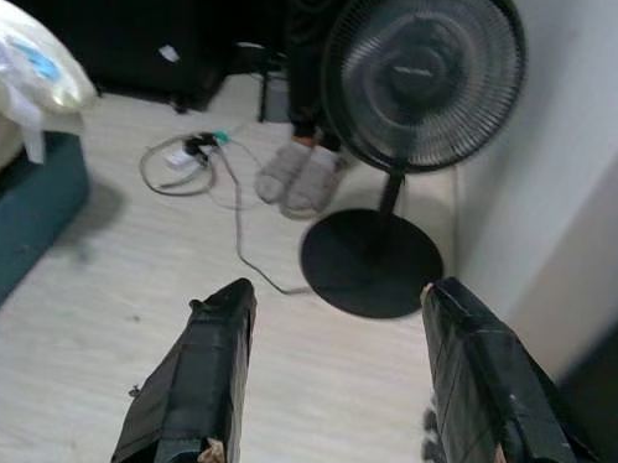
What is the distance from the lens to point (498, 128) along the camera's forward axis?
0.825m

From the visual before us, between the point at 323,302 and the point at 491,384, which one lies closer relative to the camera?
the point at 491,384

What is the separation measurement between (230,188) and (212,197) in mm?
58

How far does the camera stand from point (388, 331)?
1.048 m

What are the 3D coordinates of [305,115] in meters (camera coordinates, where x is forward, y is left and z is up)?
(1.295, 0.012, 0.296)

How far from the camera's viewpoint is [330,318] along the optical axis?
1.052 meters

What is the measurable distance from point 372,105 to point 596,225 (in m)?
0.419

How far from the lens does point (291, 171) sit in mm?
1297

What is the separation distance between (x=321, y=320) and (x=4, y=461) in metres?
0.609

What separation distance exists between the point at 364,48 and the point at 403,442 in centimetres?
69.2

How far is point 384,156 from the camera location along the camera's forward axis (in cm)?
90.3

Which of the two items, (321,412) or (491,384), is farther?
(321,412)

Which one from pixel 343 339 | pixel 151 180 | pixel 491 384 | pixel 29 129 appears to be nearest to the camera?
pixel 491 384

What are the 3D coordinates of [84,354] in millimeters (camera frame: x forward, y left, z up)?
(911, 417, -229)

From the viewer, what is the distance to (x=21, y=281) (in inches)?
40.25

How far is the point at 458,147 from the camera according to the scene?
34.07 inches

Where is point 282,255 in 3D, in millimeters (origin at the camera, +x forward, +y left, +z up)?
(1168, 62, -57)

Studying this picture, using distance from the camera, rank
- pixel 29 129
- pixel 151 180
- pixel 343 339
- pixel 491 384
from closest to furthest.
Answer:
pixel 491 384 → pixel 29 129 → pixel 343 339 → pixel 151 180

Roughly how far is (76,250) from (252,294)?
1116 millimetres

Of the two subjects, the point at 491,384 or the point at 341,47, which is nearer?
the point at 491,384

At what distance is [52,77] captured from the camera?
0.812m

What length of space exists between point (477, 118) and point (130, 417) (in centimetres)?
85.7

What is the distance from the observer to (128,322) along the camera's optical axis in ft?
3.222
